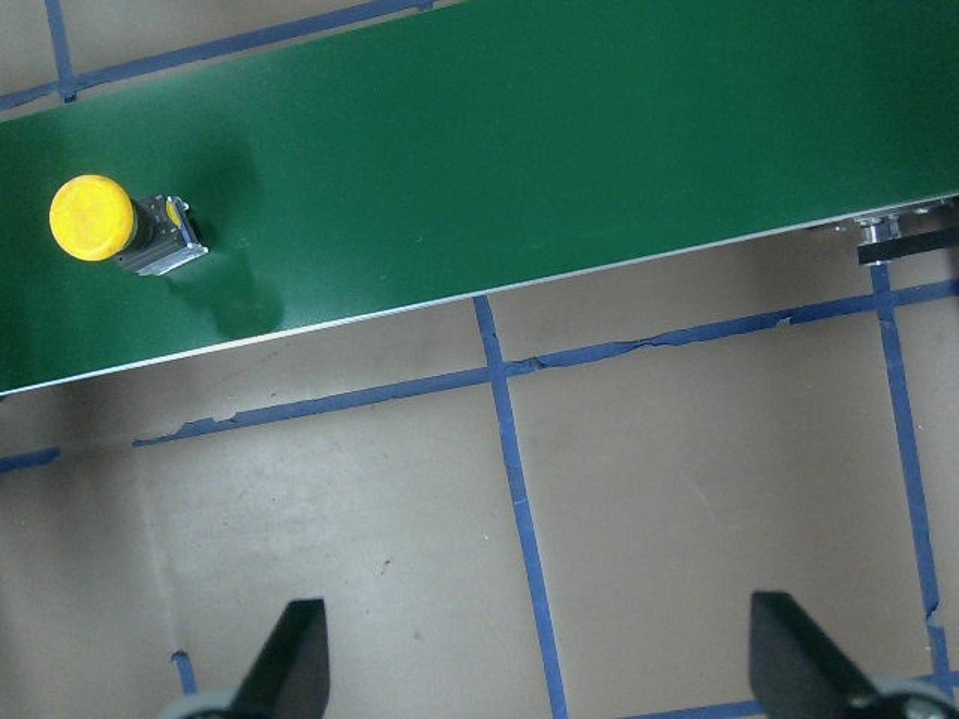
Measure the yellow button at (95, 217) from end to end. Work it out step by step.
Real size ≈ 3.8 cm
Edges: (50, 217), (134, 217)
Size in the image = 134 - 50 = 84 px
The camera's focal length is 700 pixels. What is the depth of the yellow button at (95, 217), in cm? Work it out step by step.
Depth = focal length · real size / size in the image = 700 · 3.8 / 84 = 31.7 cm
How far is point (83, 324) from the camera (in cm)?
38.8
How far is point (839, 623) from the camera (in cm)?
43.7
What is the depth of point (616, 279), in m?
0.433
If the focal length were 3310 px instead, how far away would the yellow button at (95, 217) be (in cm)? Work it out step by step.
Depth = focal length · real size / size in the image = 3310 · 3.8 / 84 = 149.7 cm
